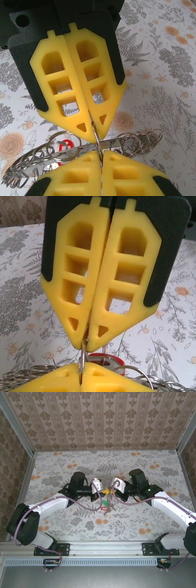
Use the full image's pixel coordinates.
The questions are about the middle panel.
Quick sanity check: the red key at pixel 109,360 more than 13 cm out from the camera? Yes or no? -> Yes
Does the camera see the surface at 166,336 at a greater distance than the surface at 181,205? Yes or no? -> Yes
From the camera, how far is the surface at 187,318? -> 32.7 cm
